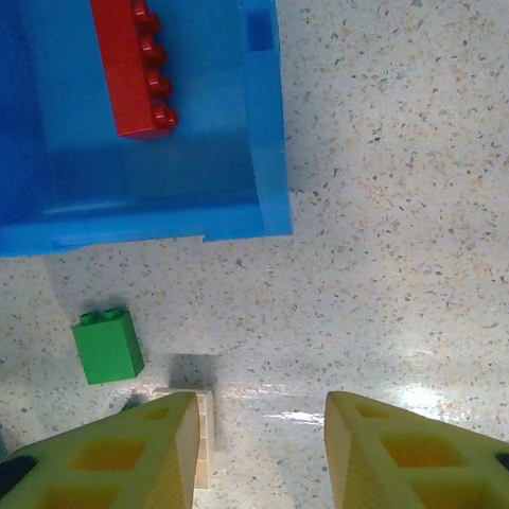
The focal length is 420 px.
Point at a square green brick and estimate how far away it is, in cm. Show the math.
Position in the image: (107, 345)
Edge pixels: (98, 311), (117, 380)
Size in pixels = √((117 − 98)² + (380 − 311)²) = 72 px
Physical size ≈ 4.4 cm
Distance from the camera = focal length × physical size ÷ size in pixels = 420 × 4.4 ÷ 72 = 25.7 cm
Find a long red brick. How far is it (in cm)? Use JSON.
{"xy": [135, 69], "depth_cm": 19.4}
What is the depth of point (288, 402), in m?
0.26
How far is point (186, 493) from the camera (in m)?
0.08
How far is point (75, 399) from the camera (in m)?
0.27
